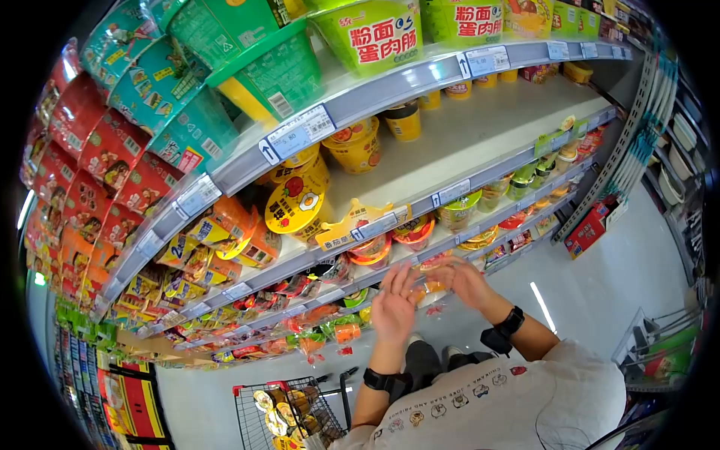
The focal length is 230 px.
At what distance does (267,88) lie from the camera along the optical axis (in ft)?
0.680

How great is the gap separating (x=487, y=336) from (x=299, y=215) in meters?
0.410

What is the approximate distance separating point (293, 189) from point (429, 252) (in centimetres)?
45.4

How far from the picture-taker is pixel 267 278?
510 mm

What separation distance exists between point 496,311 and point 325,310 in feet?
2.235

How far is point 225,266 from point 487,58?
0.663m

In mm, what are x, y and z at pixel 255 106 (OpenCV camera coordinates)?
(-134, -141, 226)

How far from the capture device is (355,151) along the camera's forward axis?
479mm

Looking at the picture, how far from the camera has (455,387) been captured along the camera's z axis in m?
0.239

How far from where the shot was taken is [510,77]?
56.5cm

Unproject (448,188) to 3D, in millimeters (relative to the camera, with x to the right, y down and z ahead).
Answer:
(165, -74, 454)

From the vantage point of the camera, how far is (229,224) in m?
0.376

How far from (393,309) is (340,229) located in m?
0.183

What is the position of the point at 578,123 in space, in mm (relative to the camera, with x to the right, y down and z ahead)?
(597, -286, 400)

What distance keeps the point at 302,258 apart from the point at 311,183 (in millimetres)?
174

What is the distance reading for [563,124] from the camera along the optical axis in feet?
1.277

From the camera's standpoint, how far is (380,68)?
0.233 metres

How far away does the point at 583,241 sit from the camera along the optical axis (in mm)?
988
